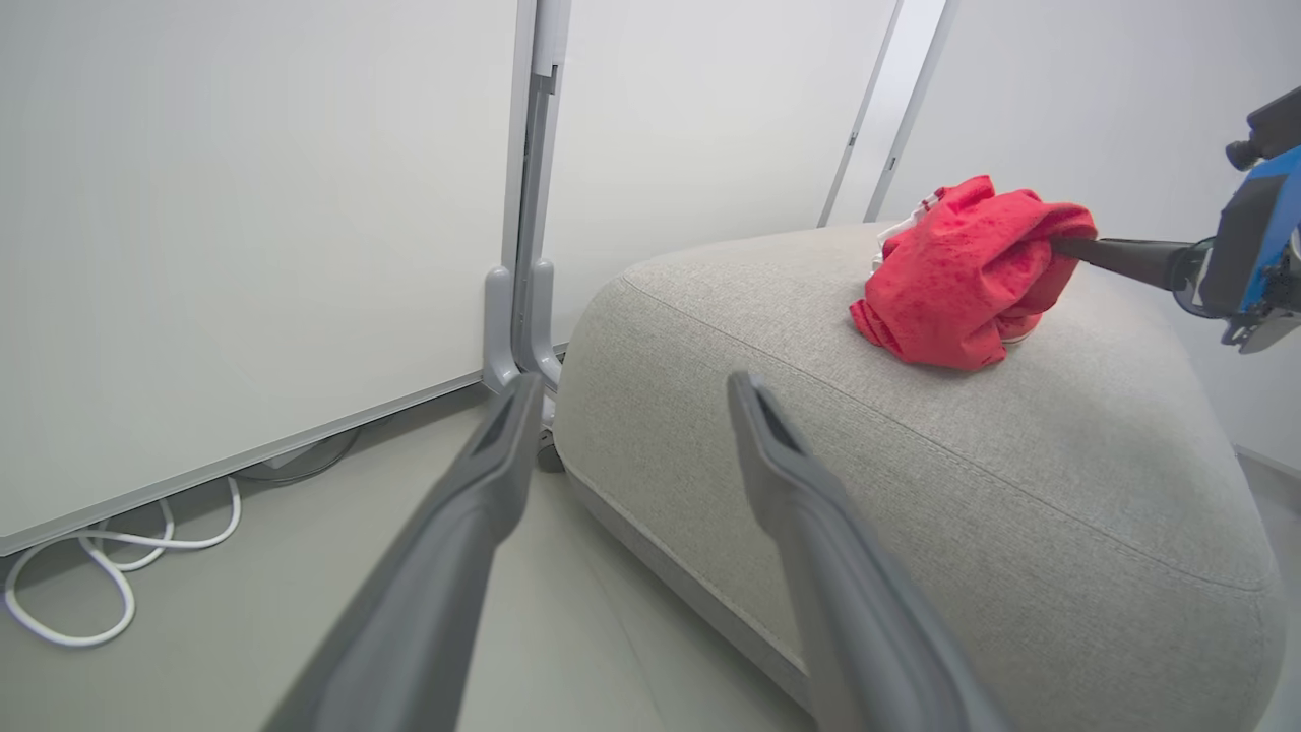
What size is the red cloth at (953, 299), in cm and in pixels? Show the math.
Real size: about 13.2 cm
Edge pixels: (915, 362), (1020, 190)
Size in pixels = sqrt((1020 - 915)^2 + (362 - 190)^2) = 202 px
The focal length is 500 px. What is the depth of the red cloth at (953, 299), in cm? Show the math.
Depth = focal length * real size / size in pixels = 500 * 13.2 / 202 = 32.7 cm
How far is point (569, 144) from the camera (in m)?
0.683
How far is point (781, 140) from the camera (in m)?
1.111
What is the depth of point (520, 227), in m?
0.697
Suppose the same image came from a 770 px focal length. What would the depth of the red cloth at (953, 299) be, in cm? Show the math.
Depth = focal length * real size / size in pixels = 770 * 13.2 / 202 = 50.3 cm
